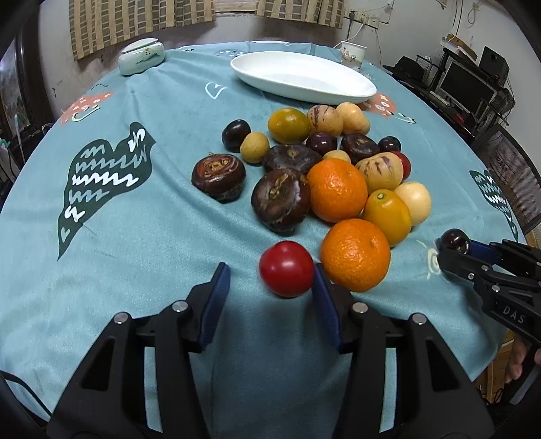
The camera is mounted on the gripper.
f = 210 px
**Question:** To pick up the red tomato, how wide is it across?
**Answer:** around 2.8 cm

**Question:** For this image, determine the depth of the teal tablecloth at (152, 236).
**Answer:** around 12.9 cm

**Question:** Find the depth of the orange.
**Answer:** around 10.3 cm

